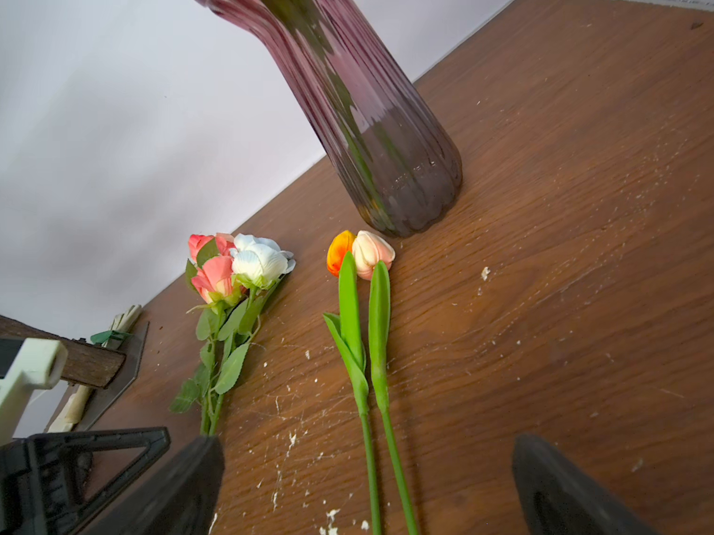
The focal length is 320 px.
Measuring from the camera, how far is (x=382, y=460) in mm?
198

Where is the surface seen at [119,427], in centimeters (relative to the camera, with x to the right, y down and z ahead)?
(-34.2, 21.4, 44.4)

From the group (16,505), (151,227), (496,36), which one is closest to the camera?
(16,505)

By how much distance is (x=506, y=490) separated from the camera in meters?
0.155

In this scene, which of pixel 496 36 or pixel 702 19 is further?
pixel 496 36

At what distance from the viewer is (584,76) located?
28.4 cm

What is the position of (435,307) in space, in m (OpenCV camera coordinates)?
(0.059, 0.029, 0.239)

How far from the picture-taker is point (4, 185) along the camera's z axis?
1.780 ft

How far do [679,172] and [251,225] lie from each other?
535mm

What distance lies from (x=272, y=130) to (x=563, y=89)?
41.4 cm

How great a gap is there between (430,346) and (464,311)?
33mm

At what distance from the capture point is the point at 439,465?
17.8 cm

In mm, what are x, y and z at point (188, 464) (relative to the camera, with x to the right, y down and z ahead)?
(-43, 47, 79)

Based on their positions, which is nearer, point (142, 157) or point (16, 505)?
point (16, 505)

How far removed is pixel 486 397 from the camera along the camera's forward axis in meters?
0.184

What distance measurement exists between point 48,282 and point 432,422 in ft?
2.829

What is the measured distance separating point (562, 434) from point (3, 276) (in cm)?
98.2

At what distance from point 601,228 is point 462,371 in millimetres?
120

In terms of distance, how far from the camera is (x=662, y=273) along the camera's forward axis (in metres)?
0.168

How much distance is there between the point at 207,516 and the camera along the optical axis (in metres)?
0.089

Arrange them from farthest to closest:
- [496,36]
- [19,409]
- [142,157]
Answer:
[142,157]
[496,36]
[19,409]

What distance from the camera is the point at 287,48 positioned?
8.08 inches

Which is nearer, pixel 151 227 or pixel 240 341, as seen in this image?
pixel 240 341
